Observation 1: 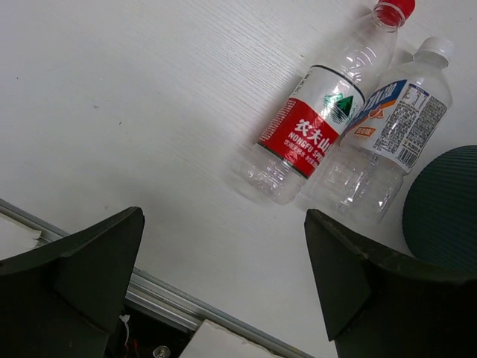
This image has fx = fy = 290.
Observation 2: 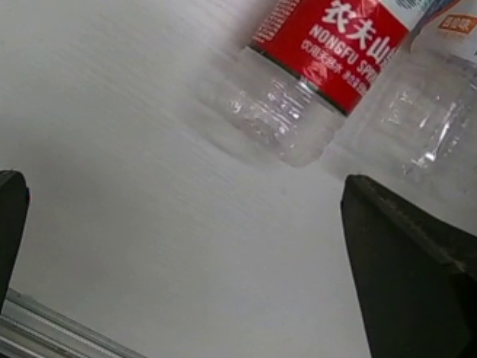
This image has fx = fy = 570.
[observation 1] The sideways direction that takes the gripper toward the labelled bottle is right.
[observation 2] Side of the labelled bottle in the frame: right.
